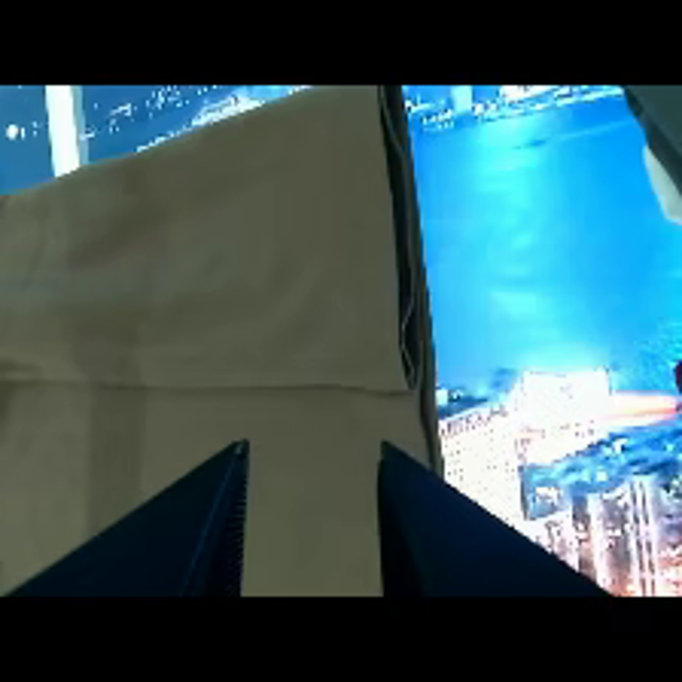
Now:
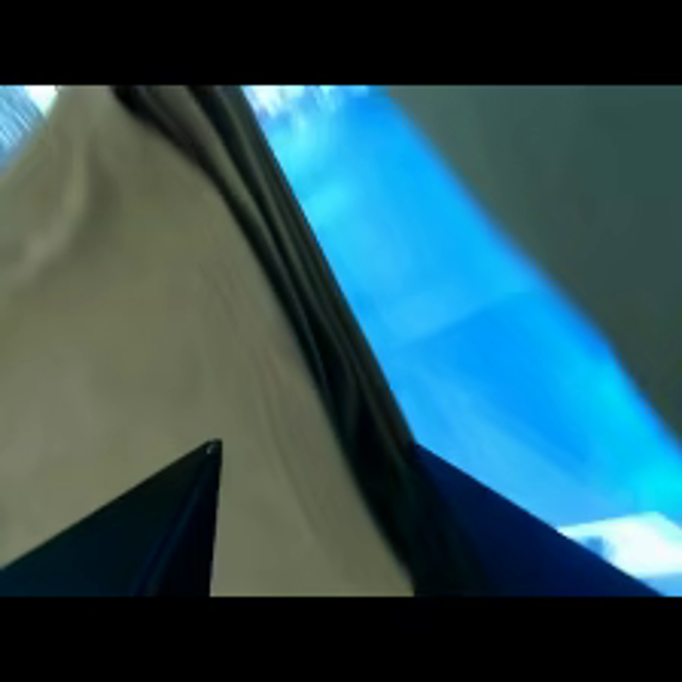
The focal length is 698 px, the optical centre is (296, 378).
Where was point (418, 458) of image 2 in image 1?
on the gripper
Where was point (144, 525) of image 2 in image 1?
on the gripper
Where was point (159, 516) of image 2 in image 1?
on the gripper
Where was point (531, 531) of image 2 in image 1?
on the gripper
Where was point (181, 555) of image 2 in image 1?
on the gripper
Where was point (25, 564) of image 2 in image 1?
on the gripper
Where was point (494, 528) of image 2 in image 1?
on the gripper
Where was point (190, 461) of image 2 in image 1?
on the gripper
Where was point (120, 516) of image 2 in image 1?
on the gripper
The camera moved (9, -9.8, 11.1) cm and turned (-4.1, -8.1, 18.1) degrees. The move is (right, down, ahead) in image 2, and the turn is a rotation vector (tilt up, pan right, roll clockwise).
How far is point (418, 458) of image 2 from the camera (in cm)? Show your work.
Same point in image 1: it moves with the camera, so can't triangulate
Estimated depth ≈ 15.3 cm
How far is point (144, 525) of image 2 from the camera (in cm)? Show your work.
Same point in image 1: it moves with the camera, so can't triangulate
Estimated depth ≈ 12.0 cm
